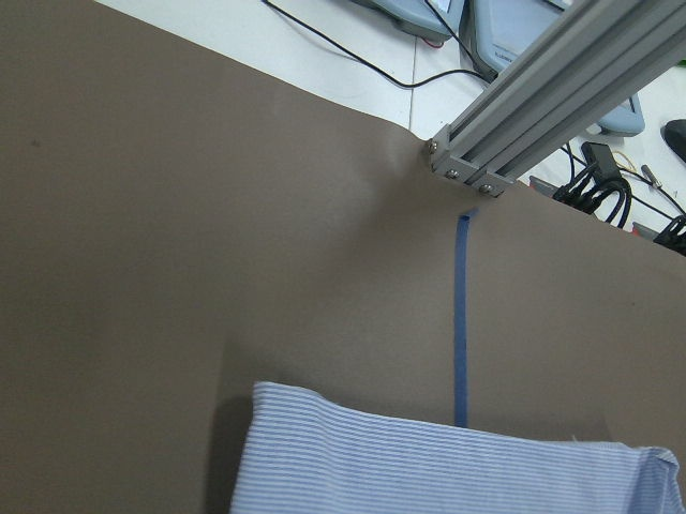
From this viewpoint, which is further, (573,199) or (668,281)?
(573,199)

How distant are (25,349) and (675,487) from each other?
1.372ft

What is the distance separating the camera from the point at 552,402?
1.161 feet

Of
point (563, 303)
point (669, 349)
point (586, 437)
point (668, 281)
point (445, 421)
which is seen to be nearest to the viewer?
point (445, 421)

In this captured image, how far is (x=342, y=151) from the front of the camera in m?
0.360

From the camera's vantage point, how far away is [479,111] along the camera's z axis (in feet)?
1.144

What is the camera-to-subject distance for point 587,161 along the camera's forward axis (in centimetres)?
68.2

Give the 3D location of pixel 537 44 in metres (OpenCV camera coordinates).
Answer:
(0.117, -0.131, 0.301)

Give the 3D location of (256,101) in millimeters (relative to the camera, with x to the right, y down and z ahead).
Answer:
(-60, -110, 344)

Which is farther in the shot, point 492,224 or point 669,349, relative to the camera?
point 669,349

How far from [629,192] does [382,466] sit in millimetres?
409

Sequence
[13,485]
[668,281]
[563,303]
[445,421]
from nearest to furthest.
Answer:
[13,485]
[445,421]
[563,303]
[668,281]

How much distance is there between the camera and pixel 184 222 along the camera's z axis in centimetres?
28.7

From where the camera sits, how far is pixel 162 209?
284mm

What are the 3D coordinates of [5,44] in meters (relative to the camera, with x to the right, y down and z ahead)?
(-0.193, -0.123, 0.282)

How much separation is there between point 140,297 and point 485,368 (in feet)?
0.731

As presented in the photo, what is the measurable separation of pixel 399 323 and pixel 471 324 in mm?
59

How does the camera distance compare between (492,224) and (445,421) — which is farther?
(492,224)

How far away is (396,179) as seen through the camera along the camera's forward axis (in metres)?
0.371

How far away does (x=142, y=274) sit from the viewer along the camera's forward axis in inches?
10.44

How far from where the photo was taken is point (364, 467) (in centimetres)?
27.1

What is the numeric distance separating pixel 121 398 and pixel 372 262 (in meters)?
0.169

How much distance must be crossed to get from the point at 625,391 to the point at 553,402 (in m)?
0.080
